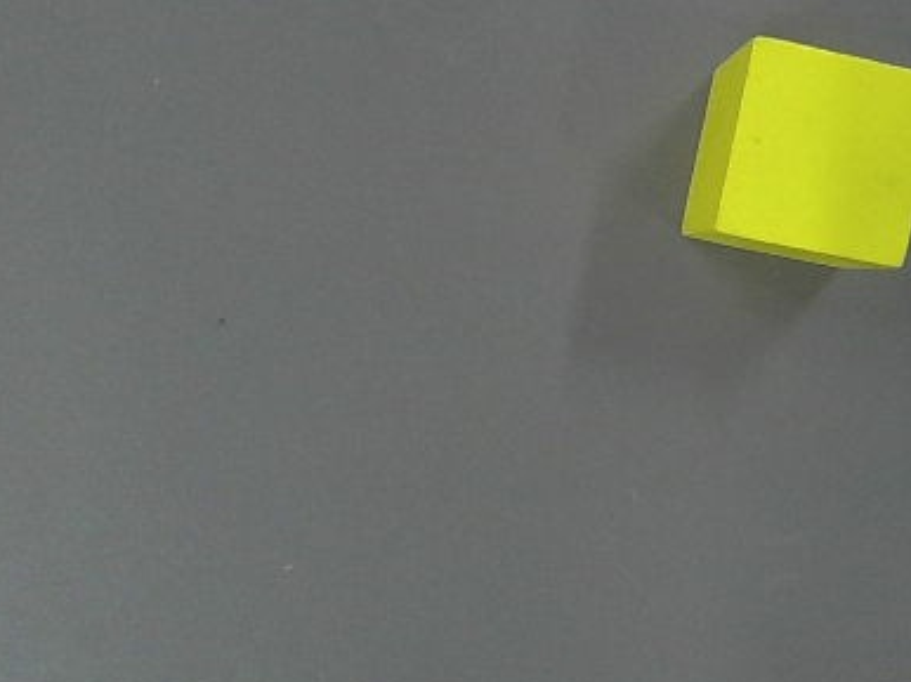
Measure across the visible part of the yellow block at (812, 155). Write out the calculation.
Actual size ≈ 5.1 cm
Edges: (791, 256), (834, 53)
Size in pixels = √((834 - 791)² + (256 - 53)²) = 208 px
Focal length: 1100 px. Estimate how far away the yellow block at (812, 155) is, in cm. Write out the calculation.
Distance from the camera = focal length · actual size / size in pixels = 1100 · 5.1 / 208 = 27.0 cm
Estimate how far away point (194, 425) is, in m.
0.307
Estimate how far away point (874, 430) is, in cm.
32.8
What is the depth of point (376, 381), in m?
0.311
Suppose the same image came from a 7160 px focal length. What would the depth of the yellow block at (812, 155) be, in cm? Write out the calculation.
Distance from the camera = focal length · actual size / size in pixels = 7160 · 5.1 / 208 = 175.6 cm
